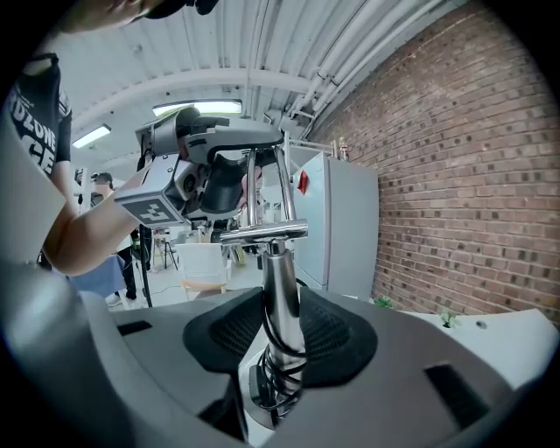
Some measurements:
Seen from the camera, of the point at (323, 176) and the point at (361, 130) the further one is the point at (361, 130).
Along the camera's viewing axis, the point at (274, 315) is 98 millimeters out.
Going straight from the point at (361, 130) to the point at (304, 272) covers 1484 millimeters.
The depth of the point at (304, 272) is 1051 millimeters.
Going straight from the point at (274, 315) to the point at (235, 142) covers 180 millimeters.
